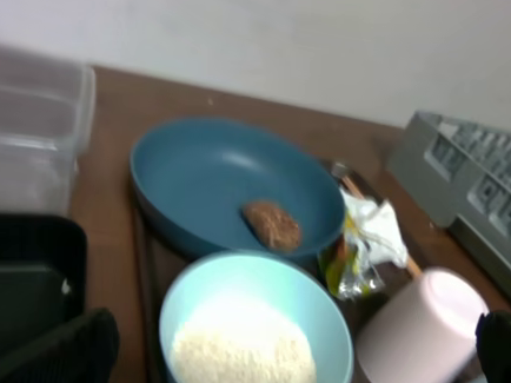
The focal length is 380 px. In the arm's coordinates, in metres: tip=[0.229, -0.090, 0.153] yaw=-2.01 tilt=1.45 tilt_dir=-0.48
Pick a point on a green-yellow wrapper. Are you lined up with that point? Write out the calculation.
Green-yellow wrapper: at (351, 265)
Going straight down, the gripper lands: below the image
Gap right in the image ≈ 0.089 m
Gap up in the image ≈ 0.166 m
Image right, in the arm's axes = (cos(yaw), sin(yaw)) = (cos(-2.01), sin(-2.01)) = (-0.425, -0.905)
Image up, in the arm's axes = (-sin(yaw), cos(yaw)) = (0.905, -0.425)
Move = gap right × image right + gap up × image up = 0.089 × (-0.425, -0.905) + 0.166 × (0.905, -0.425) = (0.112, -0.151) m
New position = tip + move = (0.229, -0.090) + (0.112, -0.151) = (0.341, -0.241) m
Length of the move = √(0.112² + (-0.151)²) = 0.188 m
Lined up (within 0.02 m)? 0.188 ≥ 0.02, so no
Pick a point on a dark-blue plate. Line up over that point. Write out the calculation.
Dark-blue plate: at (234, 195)
Going straight down, the gripper lands: below the image
Gap right in the image ≈ -0.013 m
Gap up in the image ≈ 0.269 m
Image right, in the arm's axes = (cos(yaw), sin(yaw)) = (cos(-2.01), sin(-2.01)) = (-0.425, -0.905)
Image up, in the arm's axes = (-sin(yaw), cos(yaw)) = (0.905, -0.425)
Move = gap right × image right + gap up × image up = -0.013 × (-0.425, -0.905) + 0.269 × (0.905, -0.425) = (0.249, -0.103) m
New position = tip + move = (0.229, -0.090) + (0.249, -0.103) = (0.478, -0.193) m
Length of the move = √(0.249² + (-0.103)²) = 0.269 m
Lined up to begin with (within 0.02 m)? 0.269 ≥ 0.02, so no
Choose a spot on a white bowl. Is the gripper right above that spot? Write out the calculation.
White bowl: at (257, 335)
Going straight down, the gripper lands: below the image
Gap right in the image ≈ 0.028 m
Gap up in the image ≈ 0.106 m
Image right, in the arm's axes = (cos(yaw), sin(yaw)) = (cos(-2.01), sin(-2.01)) = (-0.425, -0.905)
Image up, in the arm's axes = (-sin(yaw), cos(yaw)) = (0.905, -0.425)
Move = gap right × image right + gap up × image up = 0.028 × (-0.425, -0.905) + 0.106 × (0.905, -0.425) = (0.084, -0.070) m
New position = tip + move = (0.229, -0.090) + (0.084, -0.070) = (0.313, -0.160) m
Length of the move = √(0.084² + (-0.070)²) = 0.109 m
Lined up (within 0.02 m)? 0.109 ≥ 0.02, so no
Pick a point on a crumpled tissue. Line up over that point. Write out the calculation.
Crumpled tissue: at (384, 229)
Going straight down, the gripper lands: below the image
Gap right in the image ≈ 0.149 m
Gap up in the image ≈ 0.264 m
Image right, in the arm's axes = (cos(yaw), sin(yaw)) = (cos(-2.01), sin(-2.01)) = (-0.425, -0.905)
Image up, in the arm's axes = (-sin(yaw), cos(yaw)) = (0.905, -0.425)
Move = gap right × image right + gap up × image up = 0.149 × (-0.425, -0.905) + 0.264 × (0.905, -0.425) = (0.176, -0.247) m
New position = tip + move = (0.229, -0.090) + (0.176, -0.247) = (0.405, -0.337) m
Length of the move = √(0.176² + (-0.247)²) = 0.303 m
Lined up to begin with (within 0.02 m)? 0.303 ≥ 0.02, so no
